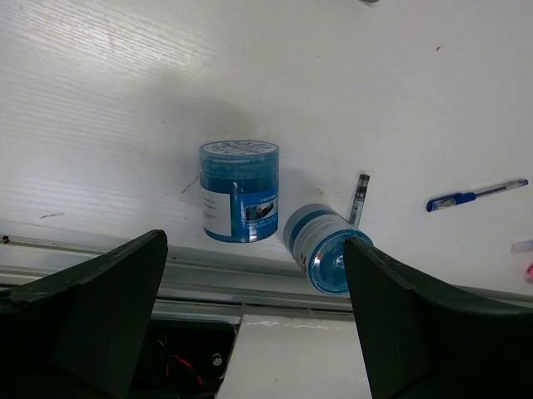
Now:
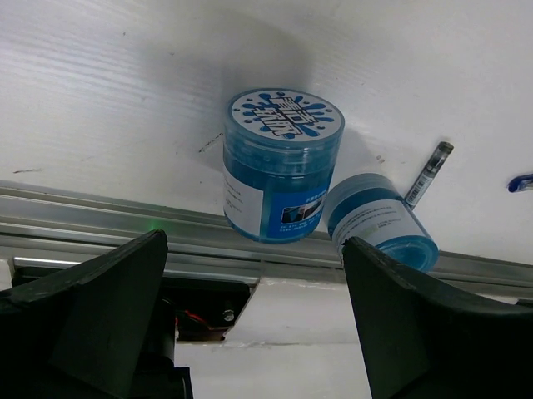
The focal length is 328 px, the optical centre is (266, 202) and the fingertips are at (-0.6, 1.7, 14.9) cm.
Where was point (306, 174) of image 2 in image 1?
[257, 178]
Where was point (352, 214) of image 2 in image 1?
[304, 227]
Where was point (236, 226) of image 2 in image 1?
[213, 233]
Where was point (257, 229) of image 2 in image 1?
[229, 230]
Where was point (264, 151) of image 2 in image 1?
[226, 163]
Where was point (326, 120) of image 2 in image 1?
[266, 148]
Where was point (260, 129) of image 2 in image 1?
[223, 152]
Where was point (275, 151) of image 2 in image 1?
[233, 162]
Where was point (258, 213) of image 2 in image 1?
[228, 214]
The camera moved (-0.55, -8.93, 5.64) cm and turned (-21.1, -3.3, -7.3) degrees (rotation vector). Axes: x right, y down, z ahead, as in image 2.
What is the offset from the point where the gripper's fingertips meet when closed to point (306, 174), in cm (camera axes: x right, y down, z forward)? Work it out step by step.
Same point in image 1: (257, 178)
Lens distortion: small
Without the rotation = (257, 178) rotated by (21.1, 3.3, 7.3) degrees = (288, 48)
Shift in y = 48 - 174 = -126 px
Pixels from centre = 48 - 202 = -154 px
Depth = (focal length * move down - pixels from centre * move ahead) / shift = (328 * (-8.93) - (-154) * 5.64) / (-126) = (-2929.04 - (-868.56)) / (-126) = -2060.48 / (-126) = 16.4 cm
Right of the camera = (x - centre x) * depth / focal length = (306 - 266) * 16.4 / 328 = 2.0 cm
Down from the camera = (y - centre y) * depth / focal length = (174 - 202) * 16.4 / 328 = -1.4 cm
From the fingertips = (right, down, depth) - fingertips = (2.0, -1.4, 16.4) - (-0.6, 1.7, 14.9) = (2.6, -3.1, 1.5) cm
Would the fingertips close on that exact spot? no
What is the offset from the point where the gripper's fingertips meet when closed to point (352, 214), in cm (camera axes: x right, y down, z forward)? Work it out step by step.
Same point in image 1: (304, 227)
Lens distortion: small
Without the rotation = (304, 227) rotated by (21.1, 3.3, 7.3) degrees = (330, 110)
Shift in y = 110 - 214 = -104 px
Pixels from centre = 110 - 202 = -92 px
Depth = (focal length * move down - pixels from centre * move ahead) / shift = (328 * (-8.93) - (-92) * 5.64) / (-104) = (-2929.04 - (-518.88)) / (-104) = -2410.16 / (-104) = 23.2 cm
Right of the camera = (x - centre x) * depth / focal length = (352 - 266) * 23.2 / 328 = 6.1 cm
Down from the camera = (y - centre y) * depth / focal length = (214 - 202) * 23.2 / 328 = 0.8 cm
From the fingertips = (right, down, depth) - fingertips = (6.1, 0.8, 23.2) - (-0.6, 1.7, 14.9) = (6.7, -0.9, 8.3) cm
Would the fingertips close on that exact spot? no
